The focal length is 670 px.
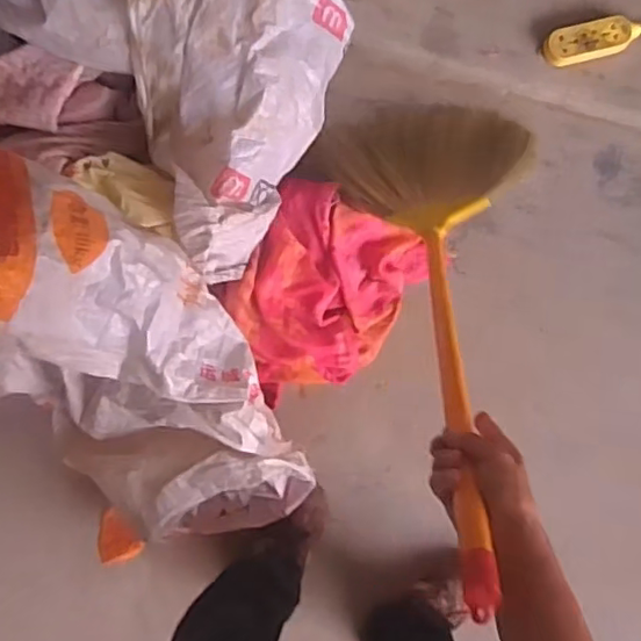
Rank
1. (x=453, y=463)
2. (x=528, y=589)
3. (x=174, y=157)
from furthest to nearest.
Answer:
(x=174, y=157) → (x=453, y=463) → (x=528, y=589)

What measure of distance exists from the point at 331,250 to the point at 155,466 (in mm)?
409

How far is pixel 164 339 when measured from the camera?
0.833 metres

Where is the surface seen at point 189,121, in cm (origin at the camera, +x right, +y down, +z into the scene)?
(-18.3, -29.4, 98.6)

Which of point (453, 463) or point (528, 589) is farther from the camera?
point (453, 463)

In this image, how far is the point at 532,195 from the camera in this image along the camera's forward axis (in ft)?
3.714

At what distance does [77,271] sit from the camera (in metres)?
0.761

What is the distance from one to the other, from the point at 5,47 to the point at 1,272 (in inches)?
19.96

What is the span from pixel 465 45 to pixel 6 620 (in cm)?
114.3

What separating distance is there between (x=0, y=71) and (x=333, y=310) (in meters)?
0.592

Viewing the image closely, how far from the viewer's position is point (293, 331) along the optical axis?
1088 millimetres

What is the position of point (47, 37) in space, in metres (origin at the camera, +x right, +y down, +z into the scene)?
(-0.364, -0.390, 0.945)

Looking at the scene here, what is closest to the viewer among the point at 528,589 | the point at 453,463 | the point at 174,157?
the point at 528,589

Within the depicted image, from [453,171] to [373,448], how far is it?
1.589ft

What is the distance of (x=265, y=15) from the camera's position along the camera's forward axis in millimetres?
909

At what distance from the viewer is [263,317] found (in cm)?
107.7

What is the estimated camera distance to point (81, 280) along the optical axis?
0.776 meters

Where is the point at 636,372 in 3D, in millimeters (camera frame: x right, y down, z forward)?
(603, 97, 1200)

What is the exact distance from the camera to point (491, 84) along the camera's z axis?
1.112 metres

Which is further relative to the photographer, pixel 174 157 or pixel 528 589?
pixel 174 157

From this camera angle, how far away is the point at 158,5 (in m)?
0.902

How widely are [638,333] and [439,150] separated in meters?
0.519
